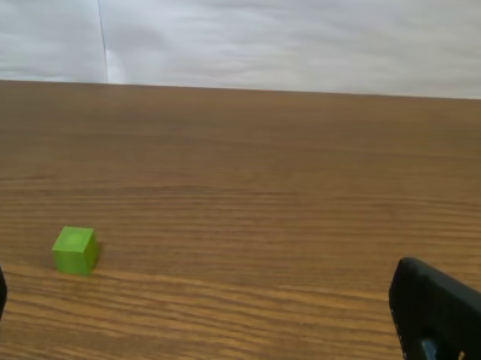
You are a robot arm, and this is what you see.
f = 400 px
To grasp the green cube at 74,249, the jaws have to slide left.
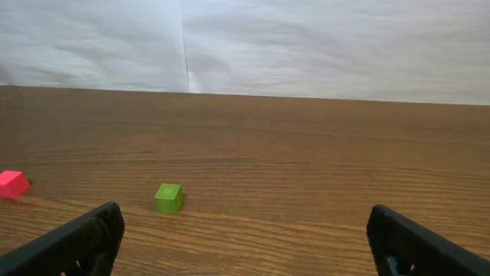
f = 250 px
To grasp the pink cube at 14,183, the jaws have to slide left.
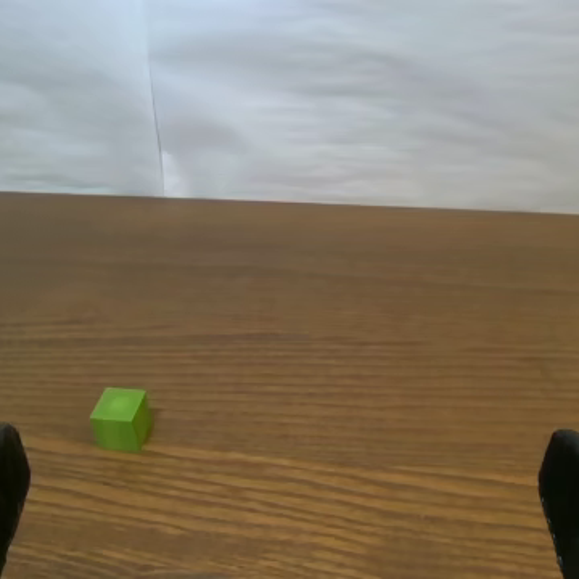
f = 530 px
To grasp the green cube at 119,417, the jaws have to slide left.
